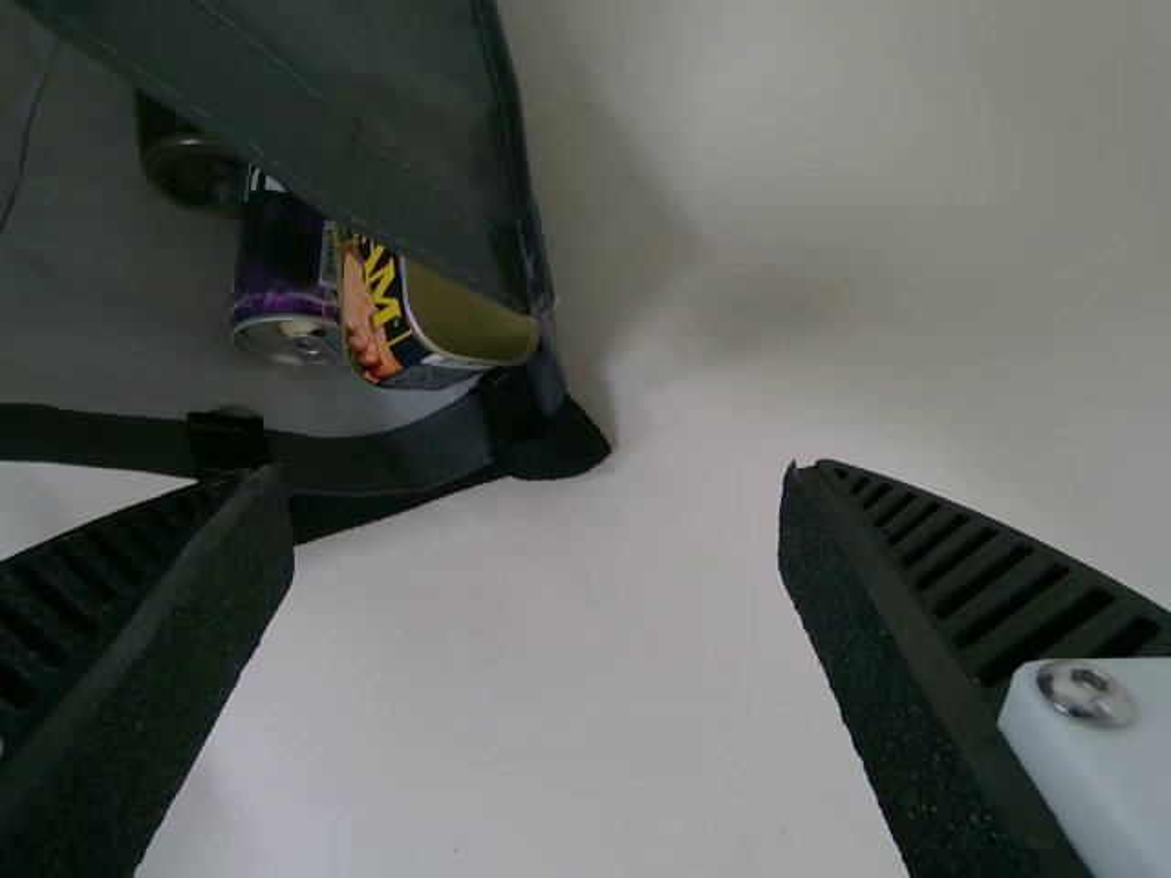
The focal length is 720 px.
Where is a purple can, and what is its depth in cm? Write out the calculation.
Pixel: (286, 319)
Edges: (236, 273), (336, 264)
Apparent size = sqrt((336 - 236)**2 + (273 - 264)**2) = 100 px
Physical size ~ 3.7 cm
Distance = focal length * physical size / apparent size = 720 * 3.7 / 100 = 26.6 cm
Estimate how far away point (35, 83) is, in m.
0.348
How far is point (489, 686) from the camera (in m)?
0.258
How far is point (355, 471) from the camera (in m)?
0.272
